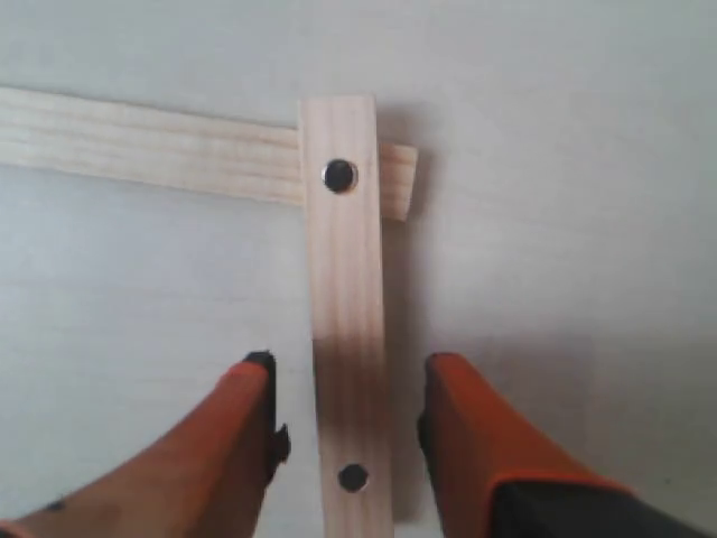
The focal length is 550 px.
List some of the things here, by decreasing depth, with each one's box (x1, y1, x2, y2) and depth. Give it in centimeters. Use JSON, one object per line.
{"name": "wooden strip", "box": [0, 87, 417, 220], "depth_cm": 12.8}
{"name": "wooden strip", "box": [299, 96, 393, 538], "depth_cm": 11.9}

